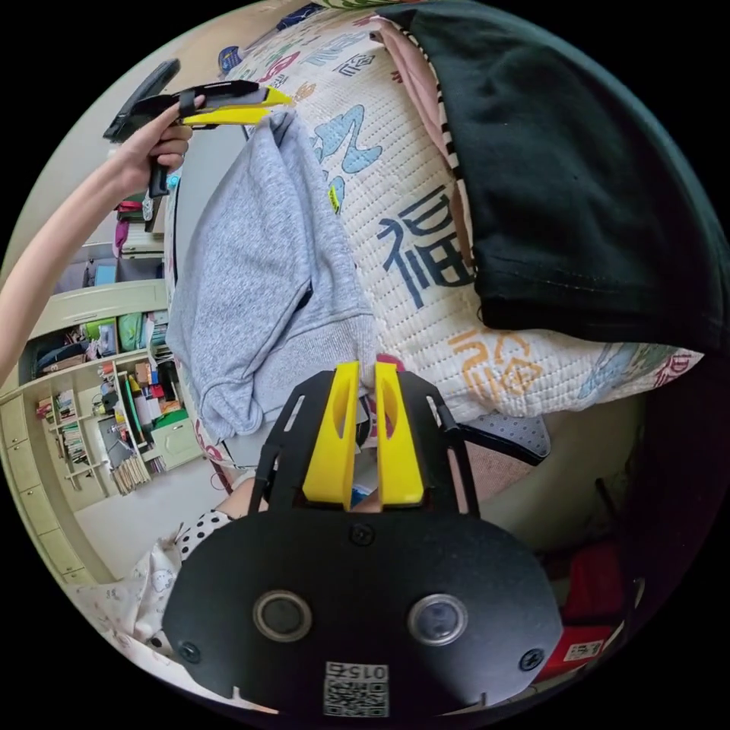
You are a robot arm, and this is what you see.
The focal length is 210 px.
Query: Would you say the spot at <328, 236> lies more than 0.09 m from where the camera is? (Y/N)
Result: Y
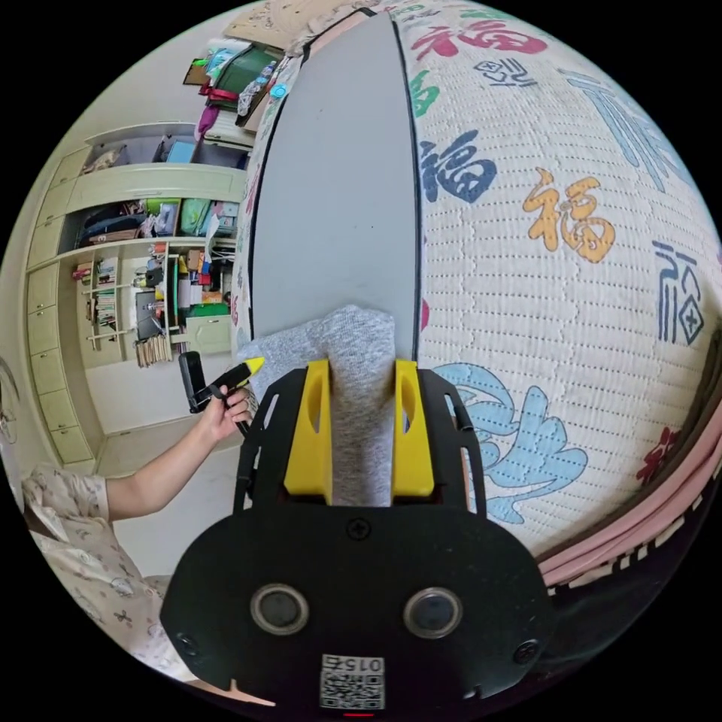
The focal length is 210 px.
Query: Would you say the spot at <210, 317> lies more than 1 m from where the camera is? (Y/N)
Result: Y
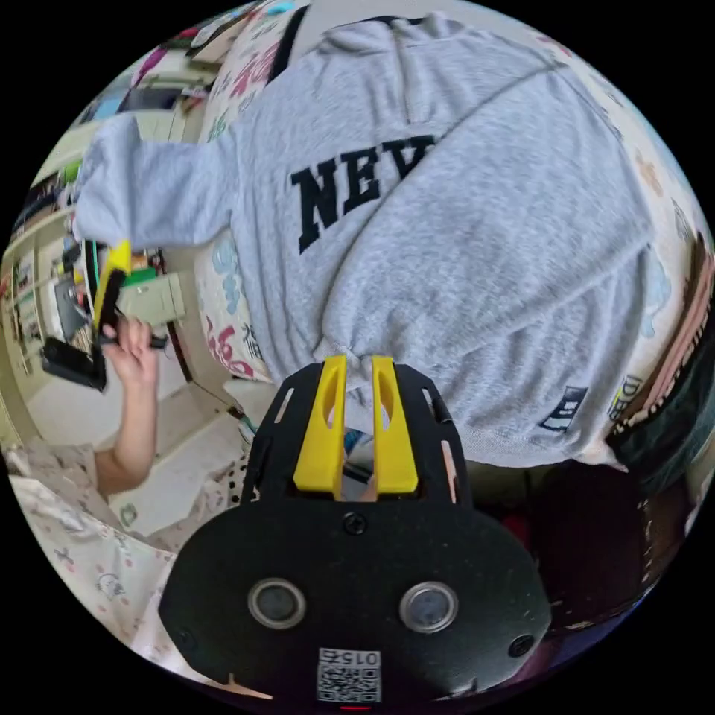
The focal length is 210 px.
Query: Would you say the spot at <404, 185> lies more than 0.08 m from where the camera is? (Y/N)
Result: Y
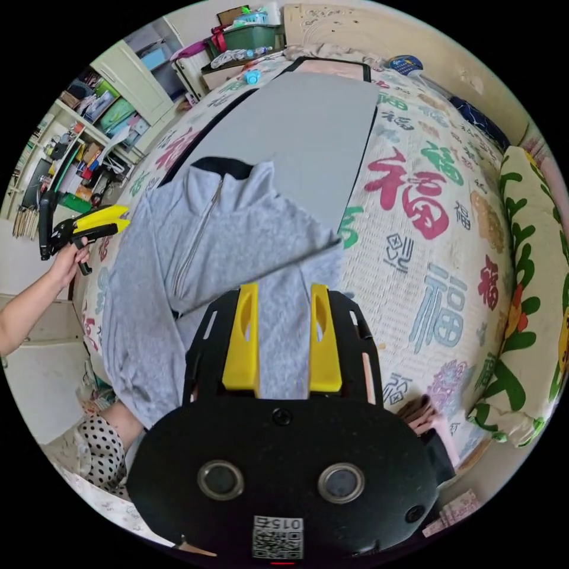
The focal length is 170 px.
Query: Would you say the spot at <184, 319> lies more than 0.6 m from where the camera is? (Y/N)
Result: N
